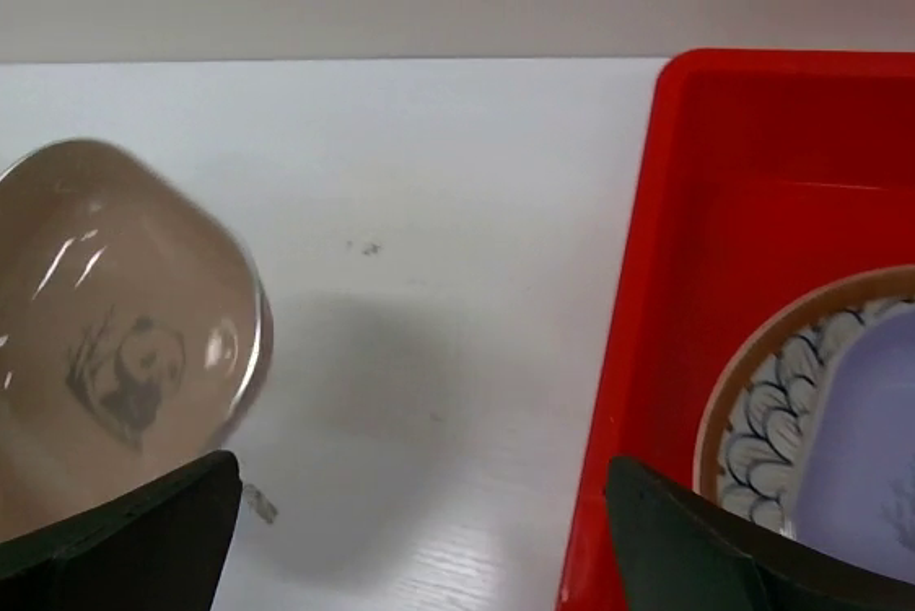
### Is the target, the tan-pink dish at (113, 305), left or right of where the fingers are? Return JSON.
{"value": "left"}

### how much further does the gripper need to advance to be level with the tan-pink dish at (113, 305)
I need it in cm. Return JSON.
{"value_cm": 11.0}

